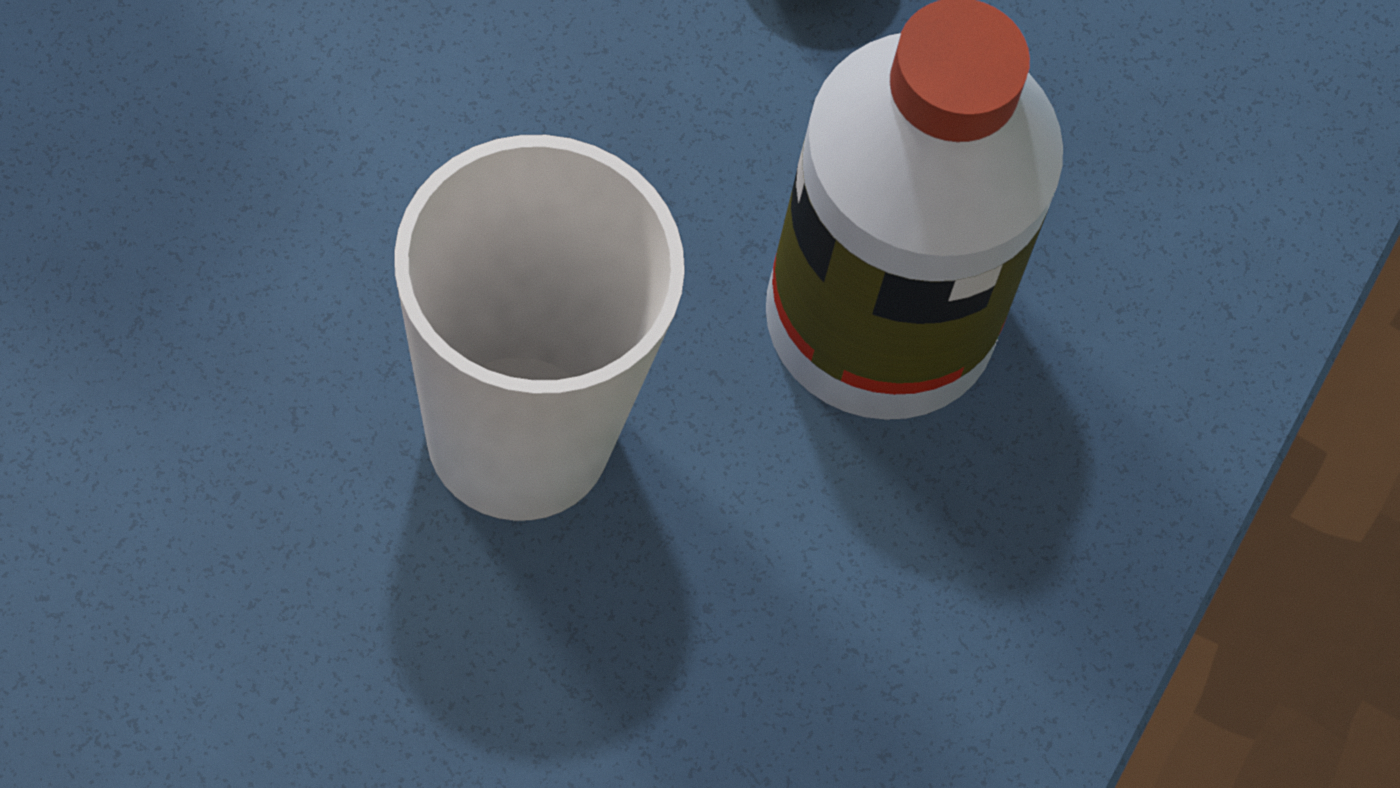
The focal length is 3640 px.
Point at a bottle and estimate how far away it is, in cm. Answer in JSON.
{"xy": [913, 213], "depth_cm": 83.5}
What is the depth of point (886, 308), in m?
0.87
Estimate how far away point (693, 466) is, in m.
0.91
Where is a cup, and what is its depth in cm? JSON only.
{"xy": [534, 306], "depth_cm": 89.4}
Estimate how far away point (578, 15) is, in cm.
96.3
